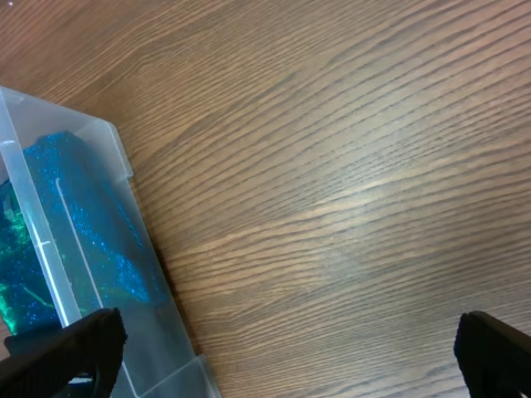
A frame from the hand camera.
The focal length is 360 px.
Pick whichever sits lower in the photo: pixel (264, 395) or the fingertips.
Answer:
Pixel (264, 395).
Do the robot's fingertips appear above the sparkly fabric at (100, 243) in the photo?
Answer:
No.
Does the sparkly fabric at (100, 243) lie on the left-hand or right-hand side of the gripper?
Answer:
Left.
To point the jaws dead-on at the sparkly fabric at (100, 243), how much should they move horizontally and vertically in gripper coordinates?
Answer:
168 millimeters left, then 96 millimeters down.
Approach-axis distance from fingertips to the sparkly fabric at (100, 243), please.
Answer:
196 millimeters.
